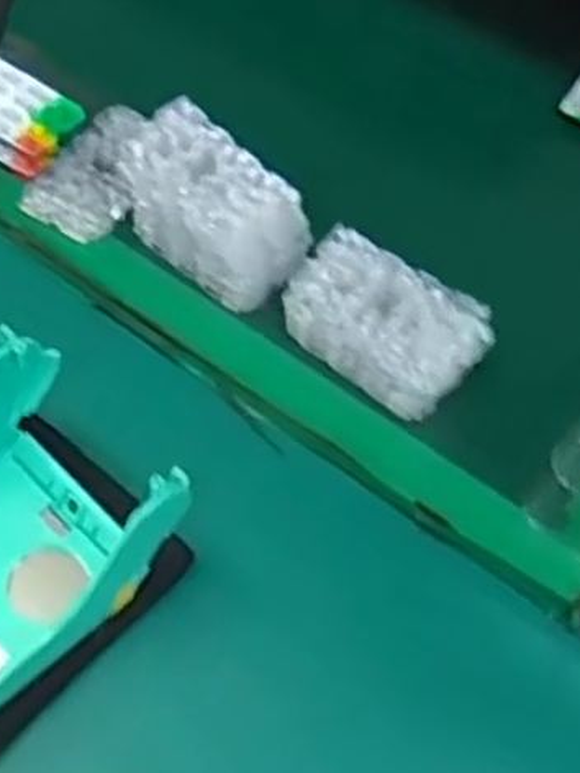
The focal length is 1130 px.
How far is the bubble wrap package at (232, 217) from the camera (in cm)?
44.5
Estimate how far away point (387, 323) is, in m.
0.407
